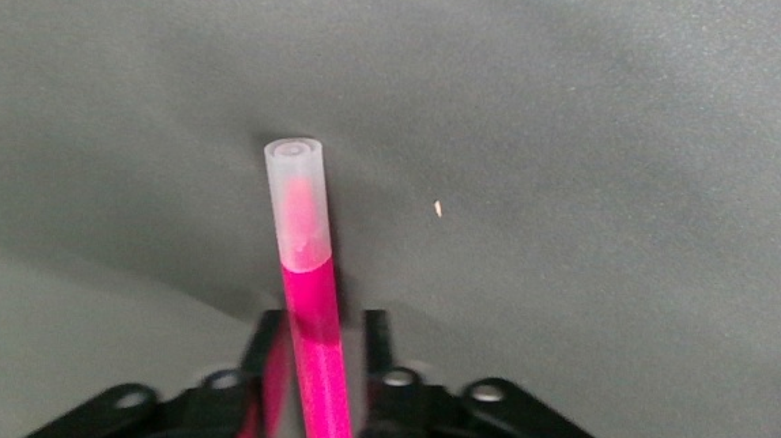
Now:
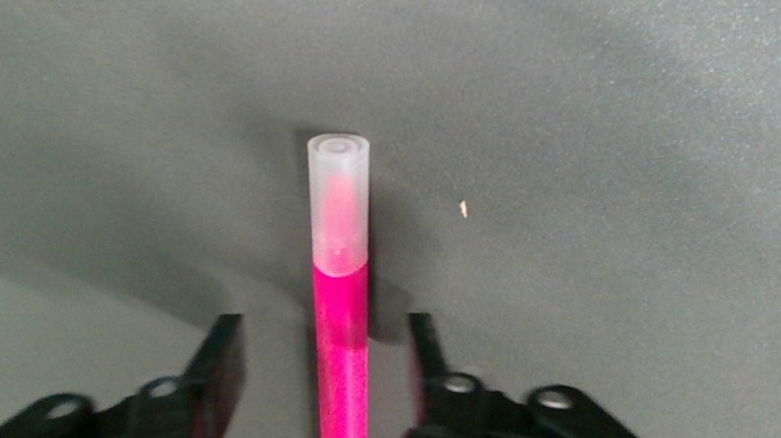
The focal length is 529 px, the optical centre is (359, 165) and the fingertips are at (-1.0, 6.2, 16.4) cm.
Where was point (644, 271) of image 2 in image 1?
[610, 266]
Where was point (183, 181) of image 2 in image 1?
[172, 184]
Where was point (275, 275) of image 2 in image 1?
[259, 270]
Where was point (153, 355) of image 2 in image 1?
[140, 348]
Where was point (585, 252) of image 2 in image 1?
[554, 248]
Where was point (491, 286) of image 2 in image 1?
[466, 281]
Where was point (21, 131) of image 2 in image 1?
[20, 139]
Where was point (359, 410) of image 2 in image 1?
[341, 399]
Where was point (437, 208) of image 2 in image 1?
[413, 208]
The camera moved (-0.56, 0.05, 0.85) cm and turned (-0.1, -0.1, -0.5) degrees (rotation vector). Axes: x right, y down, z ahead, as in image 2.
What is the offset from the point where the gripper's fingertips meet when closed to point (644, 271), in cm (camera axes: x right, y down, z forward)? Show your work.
Same point in image 1: (610, 266)
Lens distortion: small
Corrected for the turn = (610, 266) rotated by (0.1, 0.1, 0.5) degrees = (610, 267)
Parallax in x = 610 − 644 = -34 px
Pixels from centre = 610 − 359 = 251 px
Depth = (focal length × move right − pixels from centre × move ahead) / parallax = (529 × (-0.56) − 251 × 0.85) / (-34) = (-296.24 − 213.35) / (-34) = -509.59 / (-34) = 15.0 cm
Right of the camera = (x − centre x) × depth / focal length = (644 − 359) × 15.0 / 529 = 8.1 cm
Down from the camera = (y − centre y) × depth / focal length = (271 − 165) × 15.0 / 529 = 3.0 cm
Offset = (right, down, depth) − fingertips = (8.1, 3.0, 15.0) − (-1.0, 6.2, 16.4) = (9.1, -3.2, -1.4) cm
Would the fingertips close on that exact spot? no
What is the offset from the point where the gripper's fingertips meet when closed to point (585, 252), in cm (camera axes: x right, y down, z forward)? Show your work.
Same point in image 1: (554, 248)
Lens distortion: small
Corrected for the turn = (554, 248) rotated by (0.1, 0.1, 0.5) degrees = (554, 249)
Parallax in x = 554 − 585 = -31 px
Pixels from centre = 554 − 359 = 195 px
Depth = (focal length × move right − pixels from centre × move ahead) / parallax = (529 × (-0.56) − 195 × 0.85) / (-31) = (-296.24 − 165.75) / (-31) = -461.99 / (-31) = 14.9 cm
Right of the camera = (x − centre x) × depth / focal length = (585 − 359) × 14.9 / 529 = 6.4 cm
Down from the camera = (y − centre y) × depth / focal length = (252 − 165) × 14.9 / 529 = 2.5 cm
Offset = (right, down, depth) − fingertips = (6.4, 2.5, 14.9) − (-1.0, 6.2, 16.4) = (7.4, -3.7, -1.5) cm
Would the fingertips close on that exact spot? no
